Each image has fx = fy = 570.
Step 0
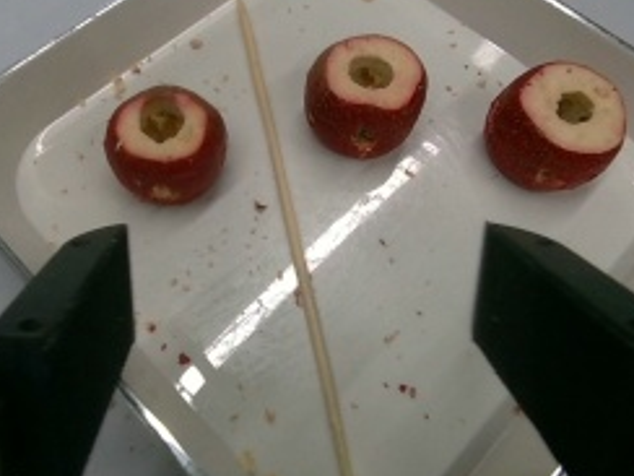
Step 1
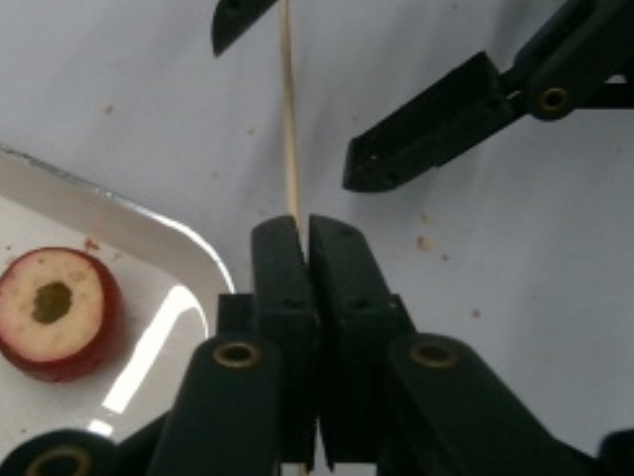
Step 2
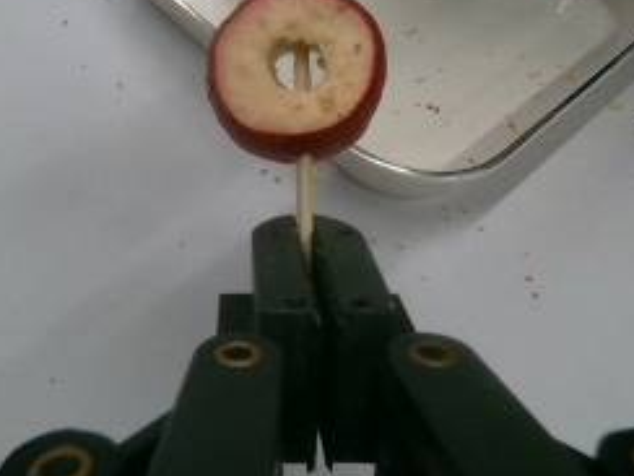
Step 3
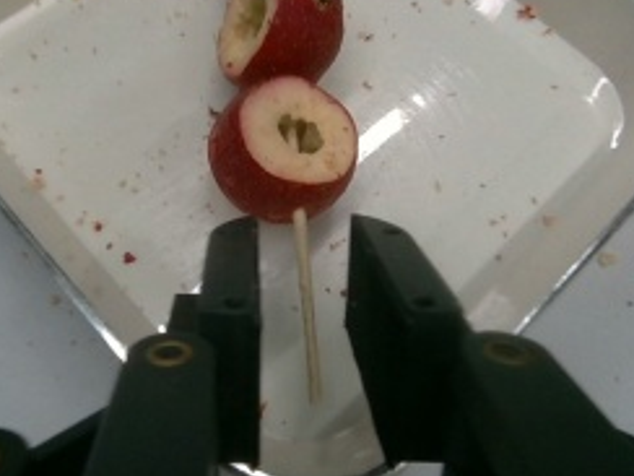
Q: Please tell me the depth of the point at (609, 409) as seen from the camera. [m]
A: The distance from the camera to the point at (609, 409) is 0.133 m.
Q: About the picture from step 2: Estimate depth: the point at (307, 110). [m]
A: Relative to the camera, the point at (307, 110) sits at a depth of 0.079 m.
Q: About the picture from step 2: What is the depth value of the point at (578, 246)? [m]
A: The camera is separated from the point at (578, 246) by 0.165 m.
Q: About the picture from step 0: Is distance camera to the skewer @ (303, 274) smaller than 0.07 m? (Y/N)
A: N
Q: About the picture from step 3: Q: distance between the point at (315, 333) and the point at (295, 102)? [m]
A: In the real scene, the point at (315, 333) and the point at (295, 102) are separated by 0.050 m, point to point.
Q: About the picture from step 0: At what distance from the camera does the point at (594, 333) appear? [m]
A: Relative to the camera, the point at (594, 333) sits at a depth of 0.073 m.
